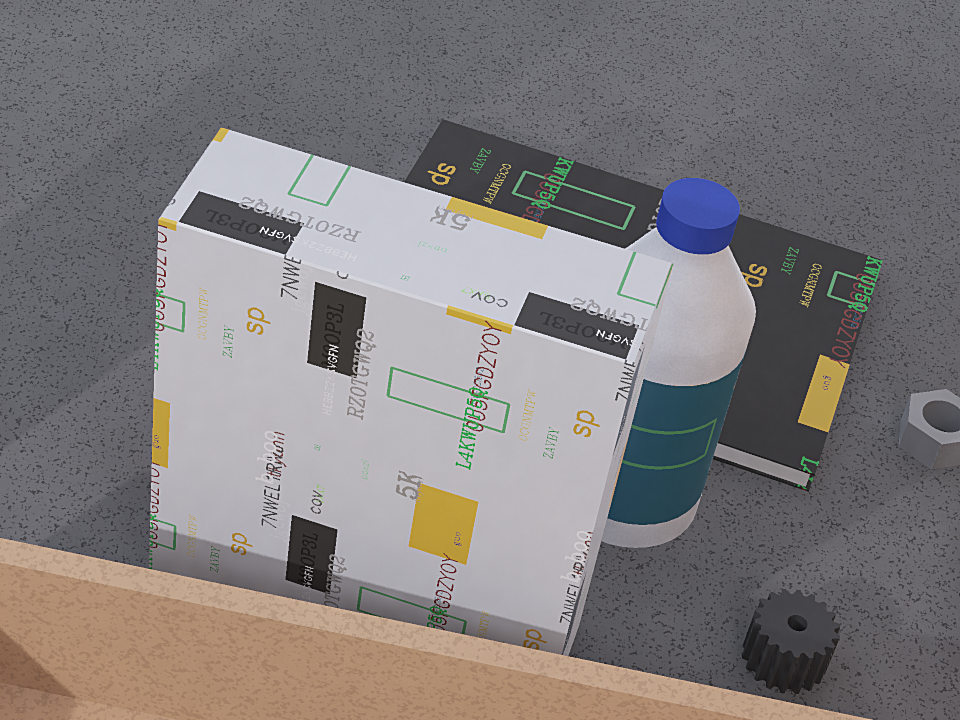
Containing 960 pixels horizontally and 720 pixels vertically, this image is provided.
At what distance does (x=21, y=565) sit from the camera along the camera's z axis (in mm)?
735

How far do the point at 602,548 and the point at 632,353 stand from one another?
0.222m

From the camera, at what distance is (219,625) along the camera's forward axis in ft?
2.427

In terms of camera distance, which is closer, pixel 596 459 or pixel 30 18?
pixel 596 459

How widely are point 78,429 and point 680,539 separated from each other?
263 mm

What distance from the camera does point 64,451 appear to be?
2.874 ft

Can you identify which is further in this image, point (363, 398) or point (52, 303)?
point (52, 303)

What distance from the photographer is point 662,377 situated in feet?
2.650

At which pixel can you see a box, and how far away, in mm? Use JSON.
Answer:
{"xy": [389, 395], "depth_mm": 710}

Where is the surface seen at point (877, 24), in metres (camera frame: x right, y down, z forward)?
(0.229, -0.194, 1.189)

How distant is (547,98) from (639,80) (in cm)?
5.7

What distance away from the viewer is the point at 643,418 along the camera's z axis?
0.825m

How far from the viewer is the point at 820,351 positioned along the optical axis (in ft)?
3.168

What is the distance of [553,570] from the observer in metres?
0.743

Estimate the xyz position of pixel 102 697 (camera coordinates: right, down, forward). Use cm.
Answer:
(-14.3, 12.8, 78.1)

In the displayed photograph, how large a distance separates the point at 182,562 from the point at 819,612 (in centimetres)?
25.7

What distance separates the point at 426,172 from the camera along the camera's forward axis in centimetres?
102.2

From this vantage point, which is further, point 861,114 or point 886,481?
point 861,114
